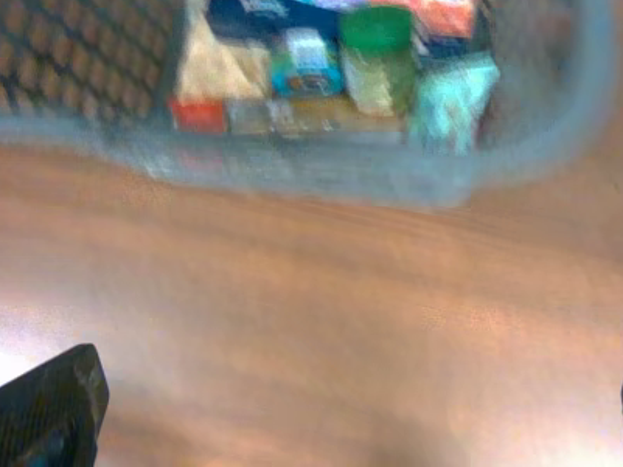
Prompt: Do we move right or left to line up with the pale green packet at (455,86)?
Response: right

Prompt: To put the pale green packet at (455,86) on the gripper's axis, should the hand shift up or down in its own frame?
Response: down

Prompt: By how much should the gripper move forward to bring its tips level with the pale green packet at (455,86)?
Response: around 39.8cm

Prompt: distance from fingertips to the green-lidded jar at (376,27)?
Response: around 38.8cm

